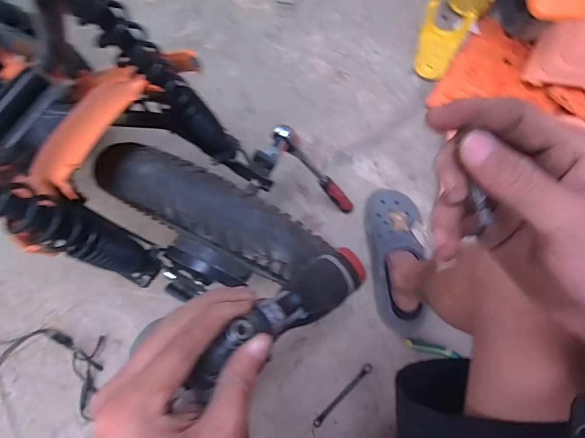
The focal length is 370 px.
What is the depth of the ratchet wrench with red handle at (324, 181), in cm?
68.5
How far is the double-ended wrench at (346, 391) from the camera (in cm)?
67.6
